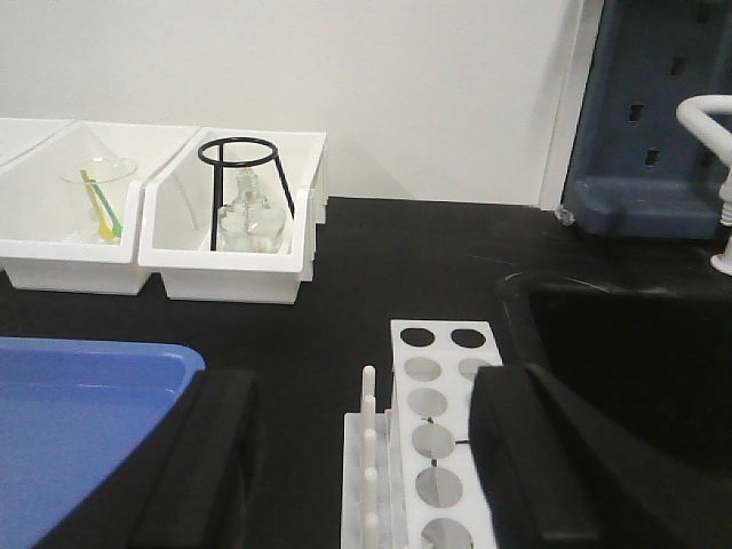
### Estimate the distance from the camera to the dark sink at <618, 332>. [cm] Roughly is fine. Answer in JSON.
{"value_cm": 63}

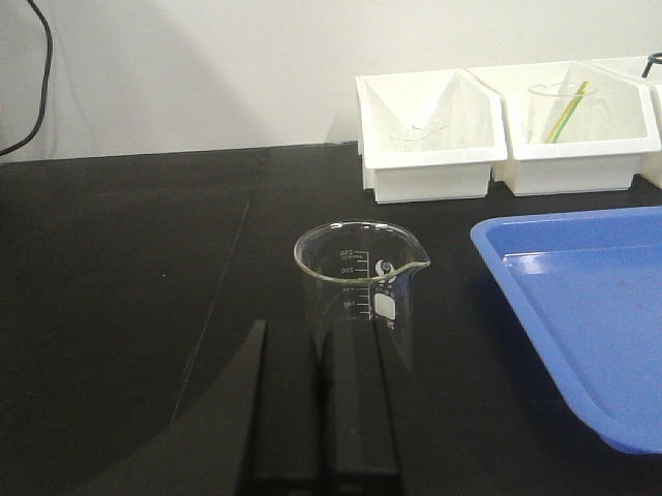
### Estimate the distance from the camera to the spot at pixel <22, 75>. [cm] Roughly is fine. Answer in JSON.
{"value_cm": 81}

